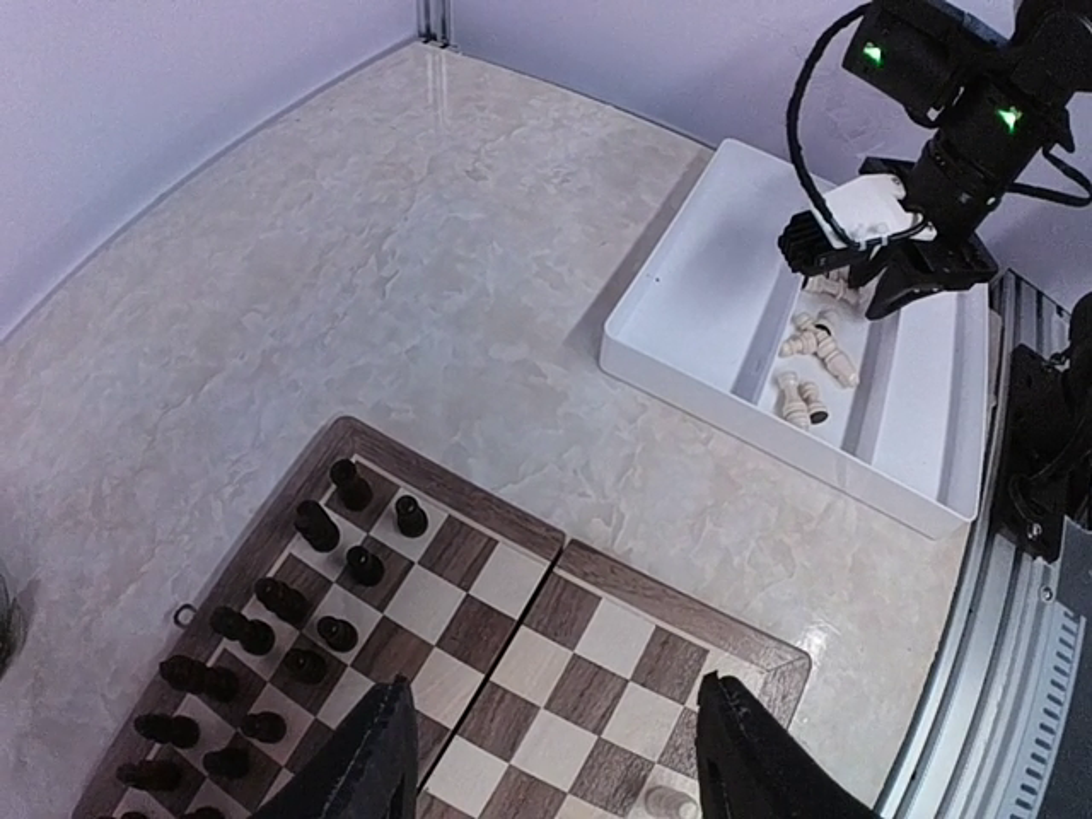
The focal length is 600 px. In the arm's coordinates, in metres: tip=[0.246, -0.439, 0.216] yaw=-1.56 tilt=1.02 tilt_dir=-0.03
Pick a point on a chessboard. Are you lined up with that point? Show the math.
Chessboard: at (434, 623)
Spot straight below the gripper: (529, 737)
Error right in the image: about -0.045 m
Error up in the image: about 0.053 m
Image right, in the arm's axes = (cos(yaw), sin(yaw)) = (cos(-1.56), sin(-1.56)) = (0.011, -1.000)
Image up, in the arm's axes = (-sin(yaw), cos(yaw)) = (1.000, 0.011)
Move = error right * image right + error up * image up = -0.045 * (0.011, -1.000) + 0.053 * (1.000, 0.011) = (0.053, 0.046) m
New position = tip + move = (0.246, -0.439) + (0.053, 0.046) = (0.299, -0.393) m
Length of the move = sqrt(0.053^2 + 0.046^2) = 0.070 m
Lined up (within 0.02 m)? 0.070 >= 0.02, so no
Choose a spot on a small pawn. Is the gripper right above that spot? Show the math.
Small pawn: at (354, 493)
Spot straight below the gripper: (529, 737)
Error right in the image: about -0.089 m
Error up in the image: about 0.115 m
Image right, in the arm's axes = (cos(yaw), sin(yaw)) = (cos(-1.56), sin(-1.56)) = (0.011, -1.000)
Image up, in the arm's axes = (-sin(yaw), cos(yaw)) = (1.000, 0.011)
Move = error right * image right + error up * image up = -0.089 * (0.011, -1.000) + 0.115 * (1.000, 0.011) = (0.114, 0.090) m
New position = tip + move = (0.246, -0.439) + (0.114, 0.090) = (0.360, -0.349) m
Length of the move = sqrt(0.114^2 + 0.090^2) = 0.145 m
Lined up (within 0.02 m)? 0.145 >= 0.02, so no
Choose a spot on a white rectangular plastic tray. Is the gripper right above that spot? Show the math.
White rectangular plastic tray: at (700, 325)
Spot straight below the gripper: (529, 737)
Error right in the image: about 0.119 m
Error up in the image: about 0.258 m
Image right, in the arm's axes = (cos(yaw), sin(yaw)) = (cos(-1.56), sin(-1.56)) = (0.011, -1.000)
Image up, in the arm's axes = (-sin(yaw), cos(yaw)) = (1.000, 0.011)
Move = error right * image right + error up * image up = 0.119 * (0.011, -1.000) + 0.258 * (1.000, 0.011) = (0.259, -0.116) m
New position = tip + move = (0.246, -0.439) + (0.259, -0.116) = (0.505, -0.555) m
Length of the move = sqrt(0.259^2 + (-0.116)^2) = 0.284 m
Lined up (within 0.02 m)? 0.284 >= 0.02, so no
